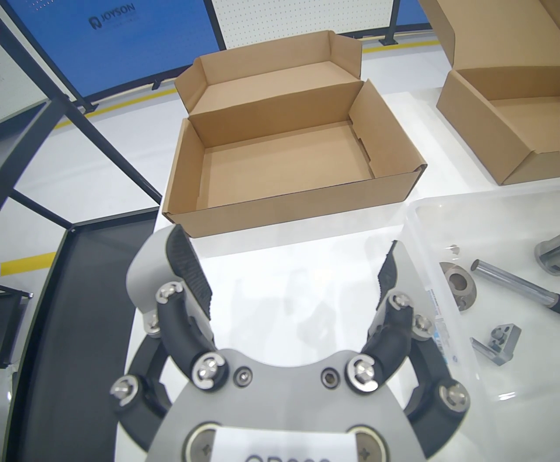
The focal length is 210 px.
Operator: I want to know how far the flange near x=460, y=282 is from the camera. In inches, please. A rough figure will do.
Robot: It's roughly 9 inches from the lens.
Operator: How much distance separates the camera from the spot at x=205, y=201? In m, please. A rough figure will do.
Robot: The spot at x=205, y=201 sits about 0.34 metres away.
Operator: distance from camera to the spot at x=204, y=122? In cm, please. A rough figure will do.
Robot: About 36 centimetres.
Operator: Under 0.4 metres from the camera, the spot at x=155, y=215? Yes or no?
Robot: No
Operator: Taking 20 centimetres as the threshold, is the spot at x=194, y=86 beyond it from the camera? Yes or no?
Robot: Yes
